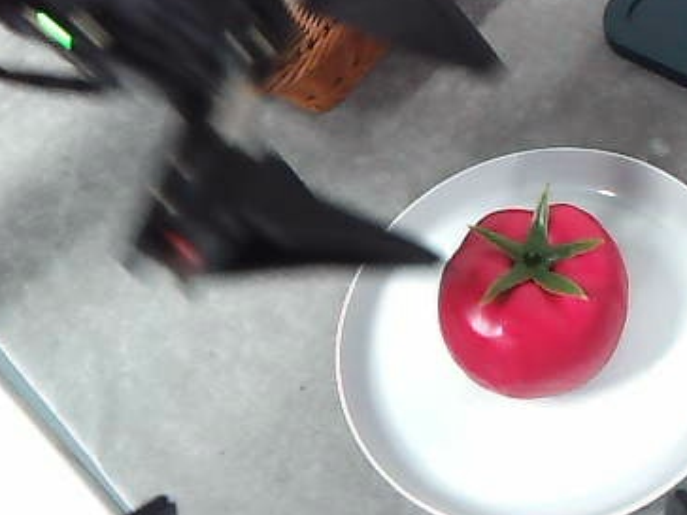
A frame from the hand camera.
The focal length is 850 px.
- Need to know the nearer one: the plate seen at 633,453 or the point at 376,183.
- The plate seen at 633,453.
- Nearer to camera: the point at 363,278, or the tomato seen at 533,299?
- The tomato seen at 533,299.
- Is the camera more than 20 cm away from the point at 65,483? Write 1 for yes and 0 for no.
- 1
- what is distance between the plate seen at 633,453 and the tomato seen at 533,299
- ~8.0 cm.
- Of the point at 104,140 and the point at 603,342, which sits deeper in the scene?
- The point at 104,140.
